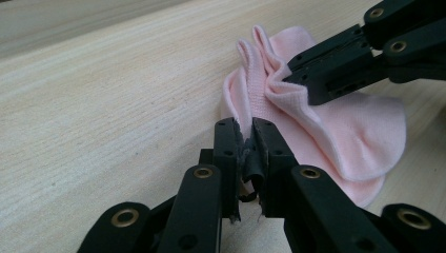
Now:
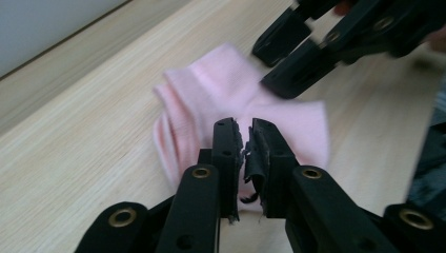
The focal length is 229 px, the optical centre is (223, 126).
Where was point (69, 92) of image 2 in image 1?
[122, 27]
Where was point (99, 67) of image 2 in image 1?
[158, 13]
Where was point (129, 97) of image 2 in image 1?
[186, 52]
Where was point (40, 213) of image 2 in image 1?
[66, 144]
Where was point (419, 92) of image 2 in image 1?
out of view
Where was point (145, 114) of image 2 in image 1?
[200, 74]
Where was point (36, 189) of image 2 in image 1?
[66, 116]
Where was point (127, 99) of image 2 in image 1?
[183, 53]
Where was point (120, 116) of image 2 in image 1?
[173, 68]
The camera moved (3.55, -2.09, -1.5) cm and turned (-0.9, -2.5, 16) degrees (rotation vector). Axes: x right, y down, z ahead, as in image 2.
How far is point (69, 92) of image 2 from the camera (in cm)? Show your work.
Match in image 1: (122, 27)
Lens distortion: small
With the camera's turn undone = (122, 27) rotated by (0.9, 2.5, -16) degrees = (110, 55)
Shift in x = 110 - 69 = 41 px
Pixels from centre = 110 - 223 = -113 px
Depth = (focal length * move right - pixels from centre * move ahead) / shift = (229 * 3.55 - (-113) * (-1.5)) / 41 = (812.95 - 169.5) / 41 = 643.45 / 41 = 15.7 cm
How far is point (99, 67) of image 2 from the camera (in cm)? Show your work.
Match in image 1: (158, 13)
Lens distortion: small
With the camera's turn undone = (158, 13) rotated by (0.9, 2.5, -16) degrees = (139, 31)
Shift in x = 139 - 99 = 40 px
Pixels from centre = 139 - 223 = -84 px
Depth = (focal length * move right - pixels from centre * move ahead) / shift = (229 * 3.55 - (-84) * (-1.5)) / 40 = (812.95 - 126) / 40 = 686.95 / 40 = 17.2 cm
